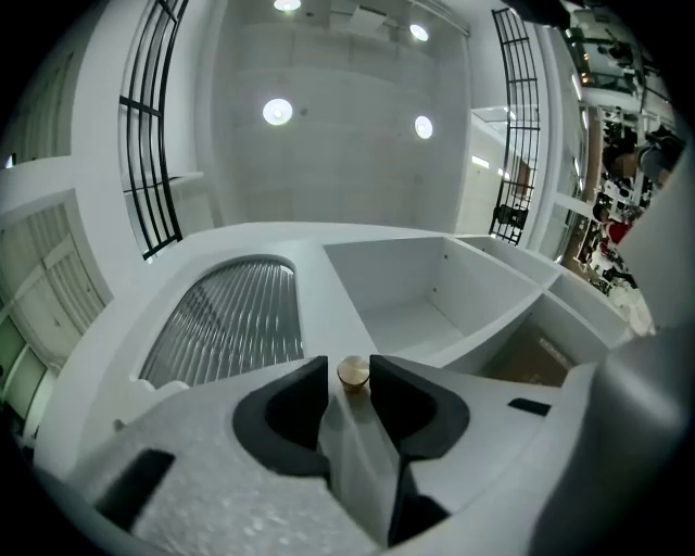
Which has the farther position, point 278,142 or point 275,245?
point 278,142

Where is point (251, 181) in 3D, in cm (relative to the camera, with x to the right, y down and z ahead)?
(-243.1, -244.4, 346.4)

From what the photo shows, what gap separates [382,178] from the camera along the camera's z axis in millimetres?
4351

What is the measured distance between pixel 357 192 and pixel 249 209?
304.8 cm

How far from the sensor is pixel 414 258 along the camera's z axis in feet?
1.527

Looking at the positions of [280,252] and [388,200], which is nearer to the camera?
[280,252]

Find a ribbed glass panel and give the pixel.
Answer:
[234, 320]

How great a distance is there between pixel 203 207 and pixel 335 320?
4.043 metres

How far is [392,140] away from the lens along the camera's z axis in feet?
12.271

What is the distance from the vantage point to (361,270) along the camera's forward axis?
16.81 inches

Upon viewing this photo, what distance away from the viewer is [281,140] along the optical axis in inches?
124.38

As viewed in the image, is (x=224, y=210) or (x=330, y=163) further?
(x=330, y=163)

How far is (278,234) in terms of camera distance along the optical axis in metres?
1.331

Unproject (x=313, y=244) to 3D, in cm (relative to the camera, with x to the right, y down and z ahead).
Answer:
(-6.8, -6.7, 32.1)

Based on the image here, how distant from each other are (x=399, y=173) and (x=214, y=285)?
5.474 metres

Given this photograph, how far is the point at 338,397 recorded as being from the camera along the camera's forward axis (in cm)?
9.8

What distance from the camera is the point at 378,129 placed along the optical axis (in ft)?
11.599

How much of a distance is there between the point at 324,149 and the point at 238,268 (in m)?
4.708

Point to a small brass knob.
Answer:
(354, 375)
